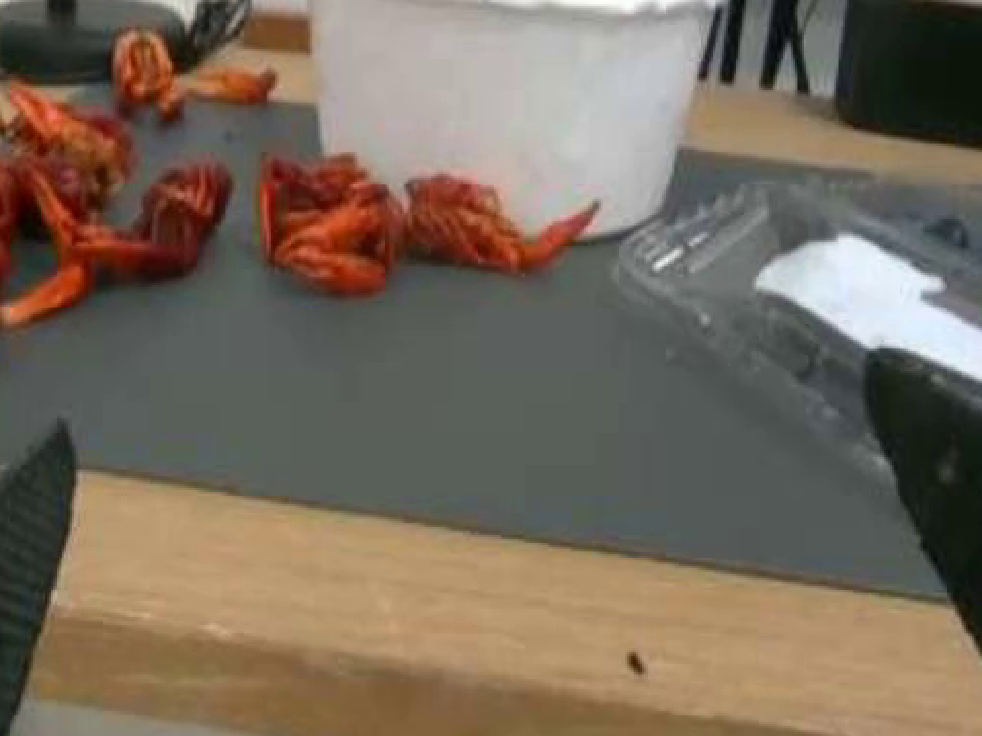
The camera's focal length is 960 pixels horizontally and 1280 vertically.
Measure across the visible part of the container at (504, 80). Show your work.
Physical span ≈ 18.1 cm
Opposite edges: (314, 53), (687, 107)
Apparent span = √((687 − 314)² + (107 − 53)²) = 377 px
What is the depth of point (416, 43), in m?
0.418
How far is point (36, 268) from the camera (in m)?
0.388
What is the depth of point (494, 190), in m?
0.434
